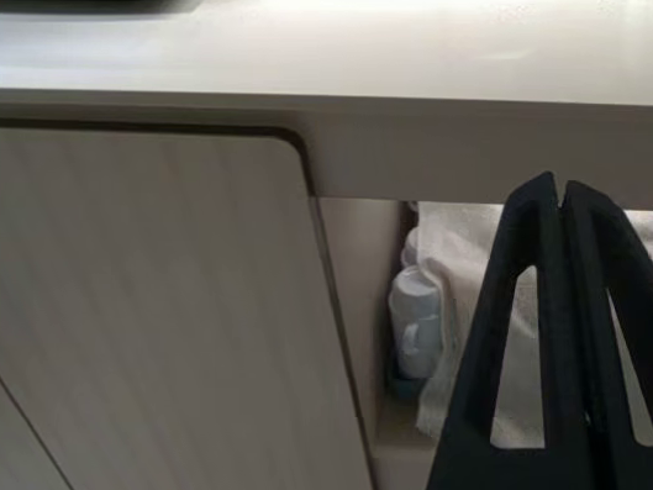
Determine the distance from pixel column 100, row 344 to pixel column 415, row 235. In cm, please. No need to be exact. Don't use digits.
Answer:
thirty-seven centimetres
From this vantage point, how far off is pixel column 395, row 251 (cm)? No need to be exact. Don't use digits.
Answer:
ninety-eight centimetres
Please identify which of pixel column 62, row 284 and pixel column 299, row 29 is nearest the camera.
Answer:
pixel column 299, row 29
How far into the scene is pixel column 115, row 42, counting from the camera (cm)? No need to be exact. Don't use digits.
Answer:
seventy-five centimetres
